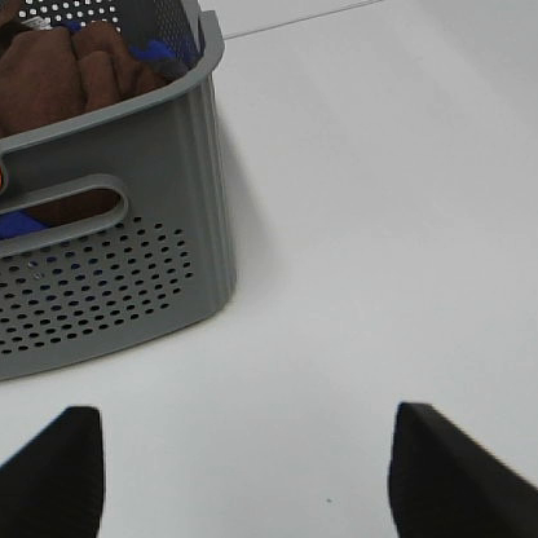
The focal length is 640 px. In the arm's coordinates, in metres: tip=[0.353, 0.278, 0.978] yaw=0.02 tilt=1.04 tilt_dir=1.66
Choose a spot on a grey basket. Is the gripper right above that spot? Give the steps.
Grey basket: at (91, 277)
Spot straight below the gripper: below the image
Error right in the image ≈ -0.105 m
Error up in the image ≈ 0.185 m
Image right, in the arm's axes = (cos(yaw), sin(yaw)) = (cos(0.02), sin(0.02)) = (1.000, 0.020)
Image up, in the arm's axes = (-sin(yaw), cos(yaw)) = (-0.020, 1.000)
Move = error right × image right + error up × image up = -0.105 × (1.000, 0.020) + 0.185 × (-0.020, 1.000) = (-0.109, 0.183) m
Goal = tip + move = (0.353, 0.278) + (-0.109, 0.183) = (0.244, 0.461) m
Length of the move = √((-0.109)² + 0.183²) = 0.213 m
Lined up (within 0.02 m)? 0.213 ≥ 0.02, so no
